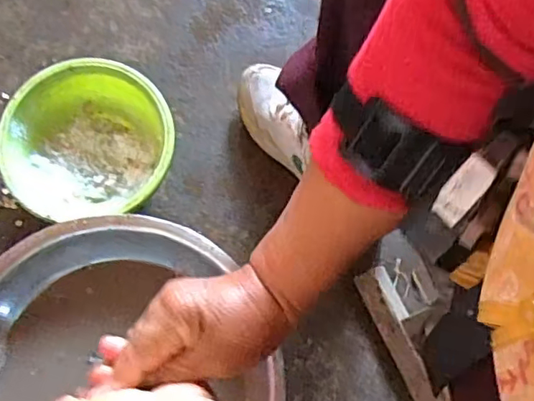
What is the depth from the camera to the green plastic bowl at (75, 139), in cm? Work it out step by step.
Edges: (0, 139), (175, 139)
Real span across the view ≈ 21.1 cm
Span in pixels = 175 - 0 = 175 px
Focal length ≈ 570 px
Depth = focal length · real span / span in pixels = 570 · 21.1 / 175 = 68.7 cm
